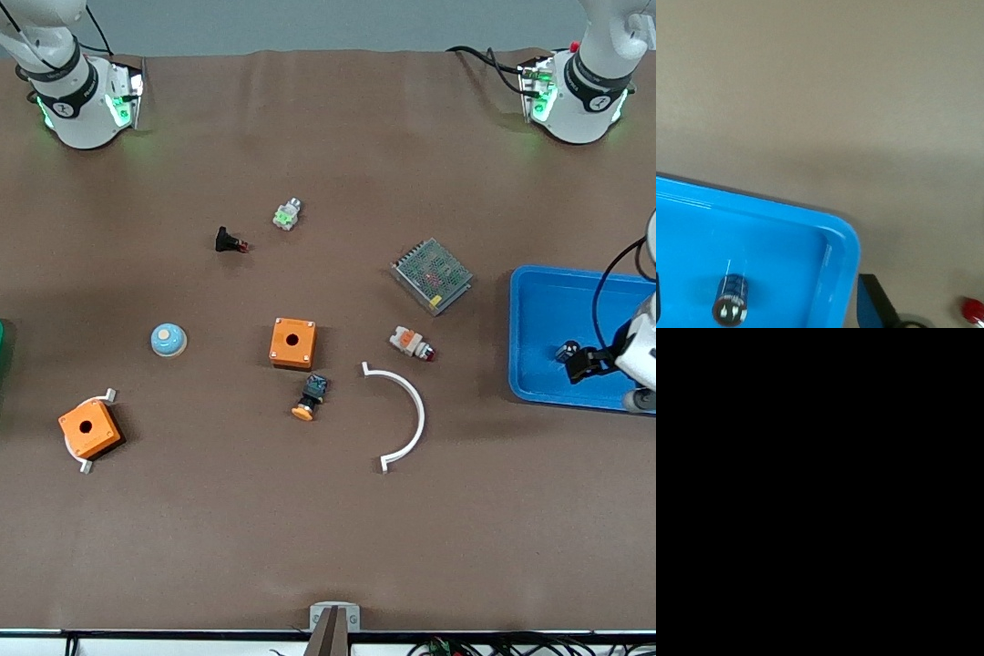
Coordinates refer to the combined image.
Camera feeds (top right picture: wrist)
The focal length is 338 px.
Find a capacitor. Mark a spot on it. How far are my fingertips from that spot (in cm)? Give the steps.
Where the fingertips would meet: pixel (758, 292), depth ≈ 16.4 cm
Capacitor: pixel (731, 299), depth ≈ 28.6 cm
Ahead = object depth − fingertip depth = 28.6 − 16.4 = 12.2 cm
Right of the fingertips ≈ -3.1 cm
Down from the fingertips ≈ 5.3 cm
Distance = √(ahead² + right² + down²) = √(12.2² + (-3.1)² + 5.3²) = 13.7 cm
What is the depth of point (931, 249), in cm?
34.5
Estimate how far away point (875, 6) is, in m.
0.318
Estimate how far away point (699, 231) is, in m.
0.326
